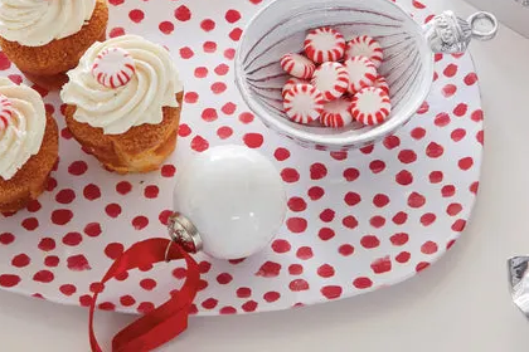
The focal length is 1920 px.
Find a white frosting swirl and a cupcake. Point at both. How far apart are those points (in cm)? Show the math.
White frosting swirl: pixel (127, 97), depth ≈ 103.0 cm
Cupcake: pixel (125, 103), depth ≈ 102.8 cm
Gap in the image plane ≈ 0.4 cm
Depth gap = 103.0 − 102.8 = 0.2 cm
Distance = √(gap in the image plane² + depth gap²) = √(0.4² + 0.2²) = 0.4 cm
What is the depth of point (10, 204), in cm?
103.2
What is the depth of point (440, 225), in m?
1.002
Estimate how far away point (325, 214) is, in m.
1.020
